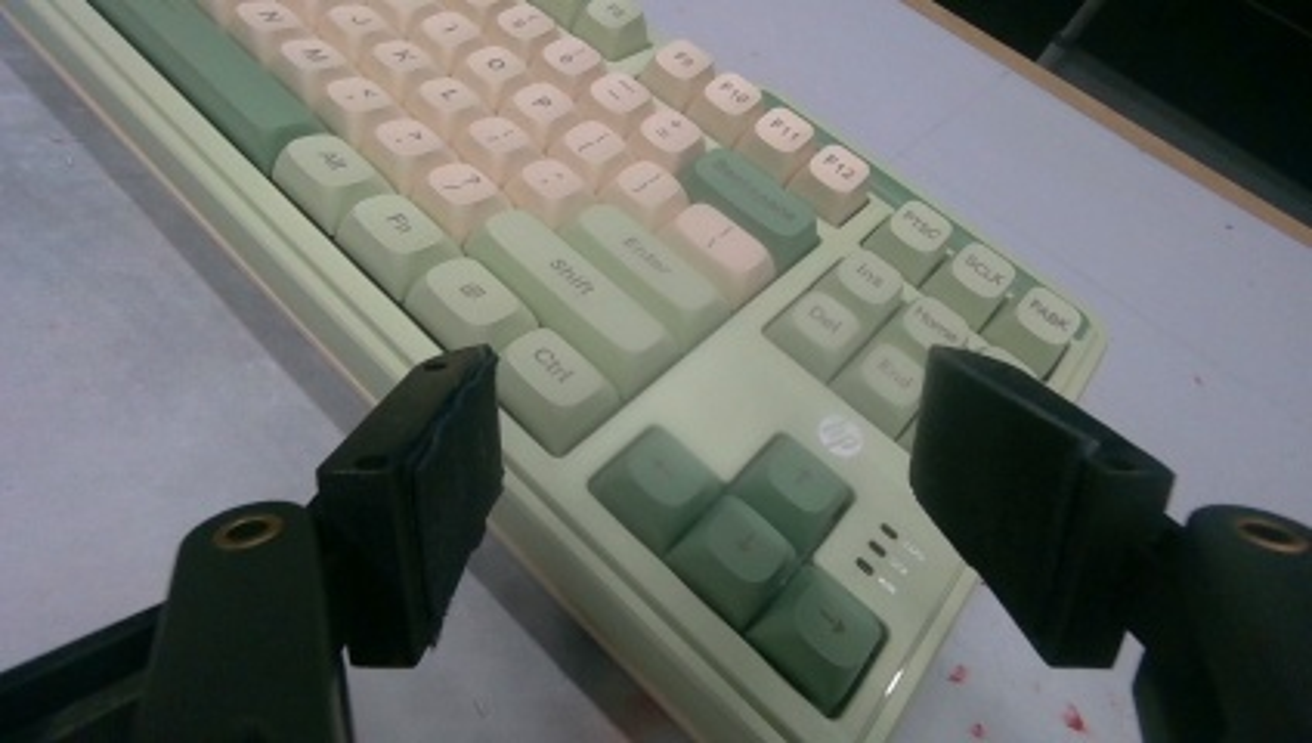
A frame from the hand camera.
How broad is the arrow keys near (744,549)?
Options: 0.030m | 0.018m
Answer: 0.018m
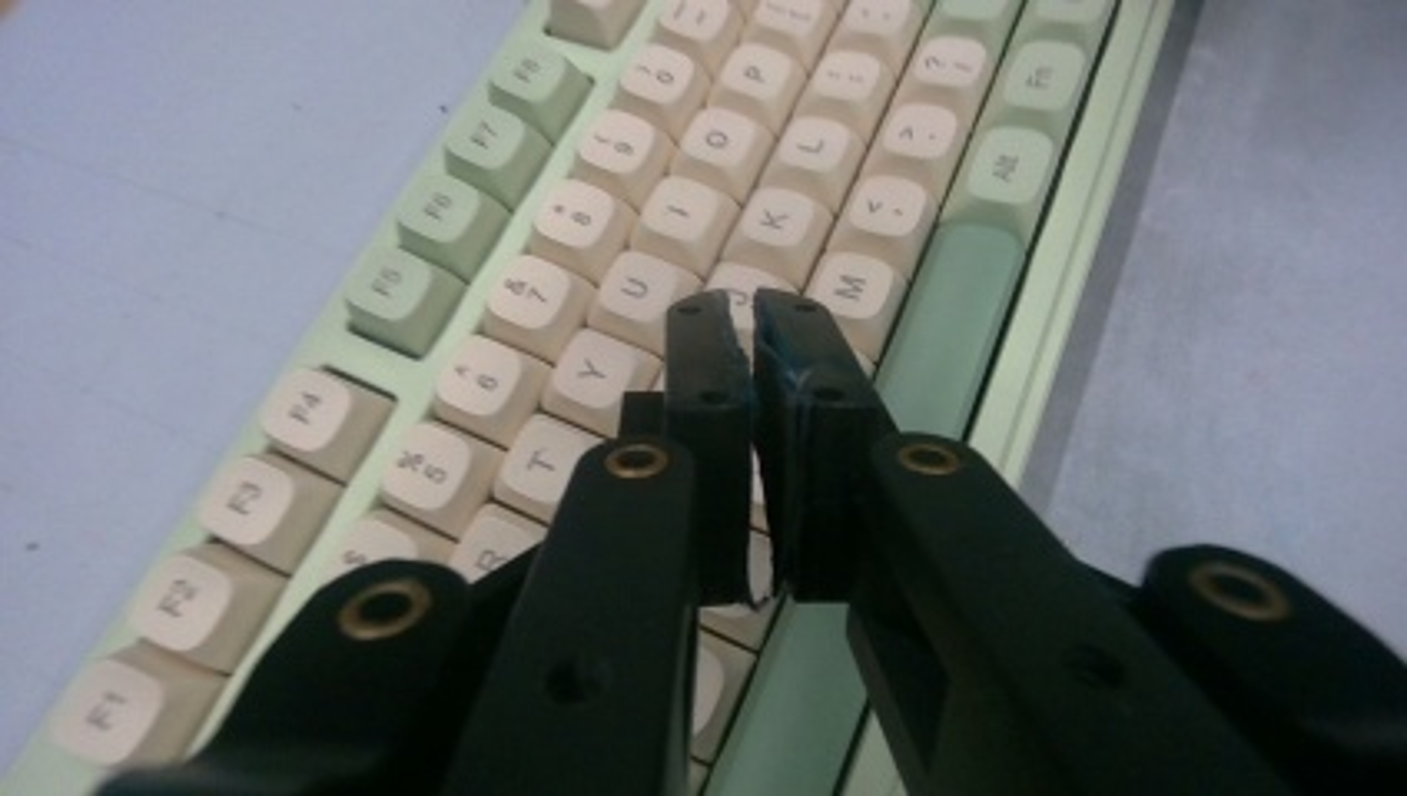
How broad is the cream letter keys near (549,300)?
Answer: 0.017m
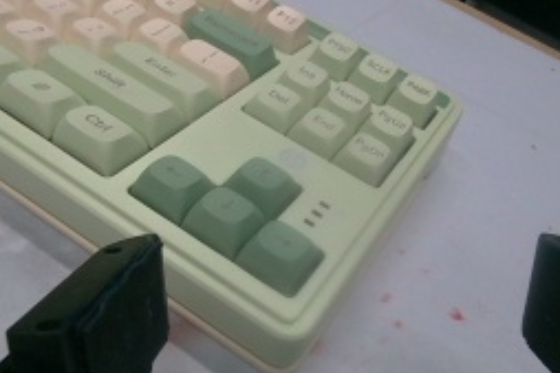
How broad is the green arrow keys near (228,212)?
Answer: 0.017m
